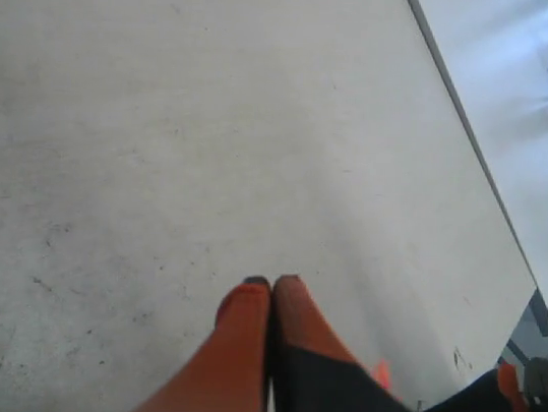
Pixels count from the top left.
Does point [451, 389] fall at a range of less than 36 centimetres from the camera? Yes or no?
No
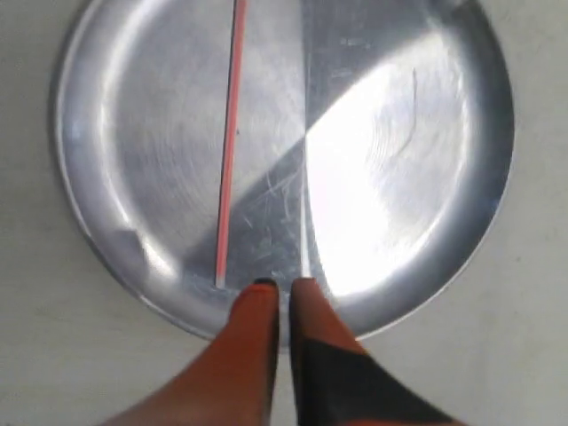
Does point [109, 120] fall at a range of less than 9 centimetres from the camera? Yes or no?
No
